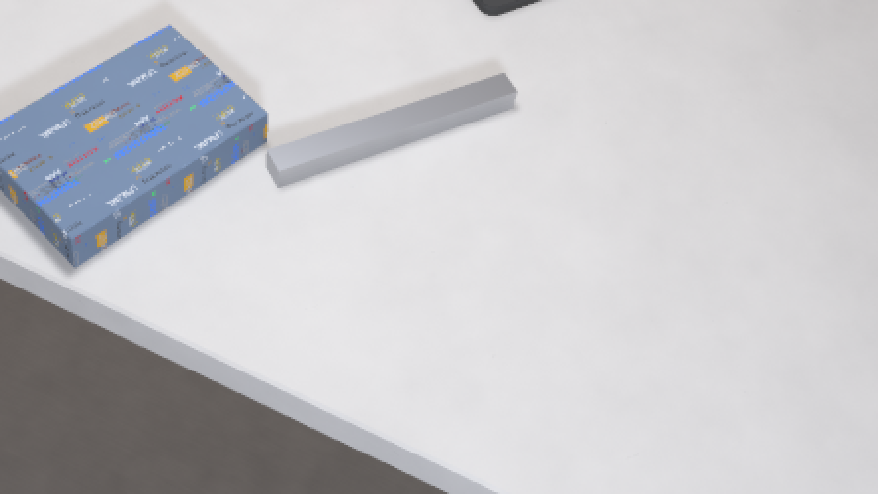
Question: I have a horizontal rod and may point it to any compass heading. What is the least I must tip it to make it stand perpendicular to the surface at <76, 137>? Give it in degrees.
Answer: 90°.

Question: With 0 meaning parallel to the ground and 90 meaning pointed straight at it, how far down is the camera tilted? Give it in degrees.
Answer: 55°.

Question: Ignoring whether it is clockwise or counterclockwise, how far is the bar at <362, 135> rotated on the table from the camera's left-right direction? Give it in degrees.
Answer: 28°.

